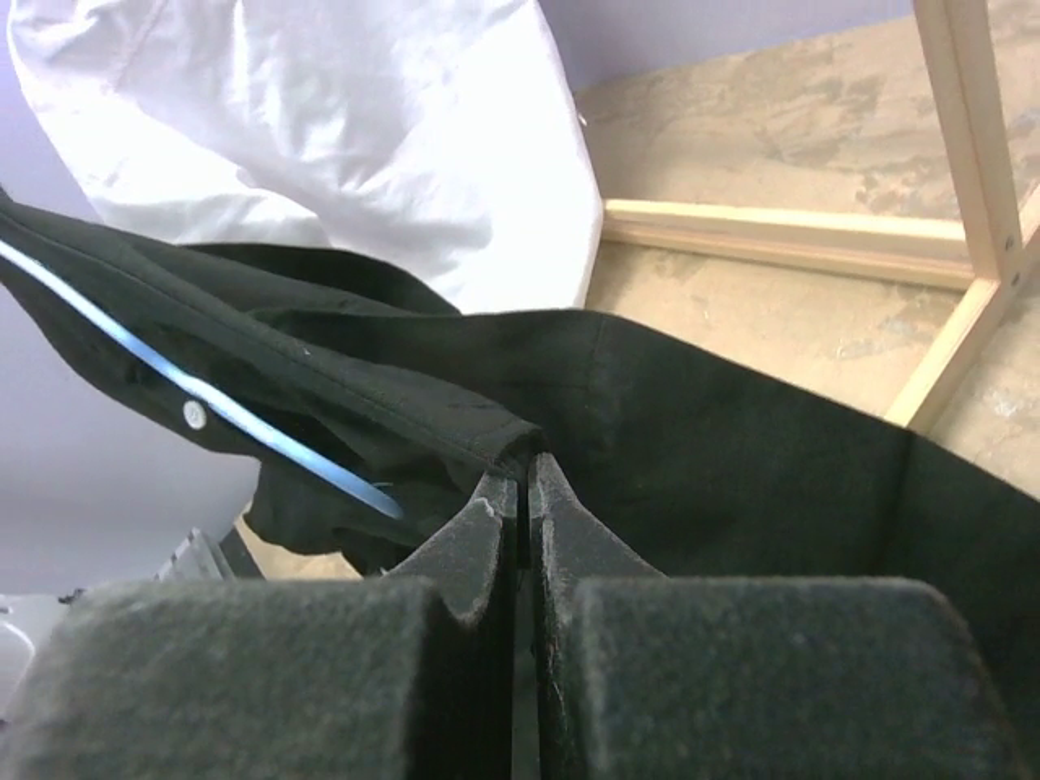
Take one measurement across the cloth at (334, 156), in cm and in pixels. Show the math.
Real size ≈ 43.3 cm
Opposite edges: (62, 156), (587, 156)
Apparent size = 587 − 62 = 525 px
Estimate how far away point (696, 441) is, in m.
0.224
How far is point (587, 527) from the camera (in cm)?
9.8
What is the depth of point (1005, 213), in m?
0.292
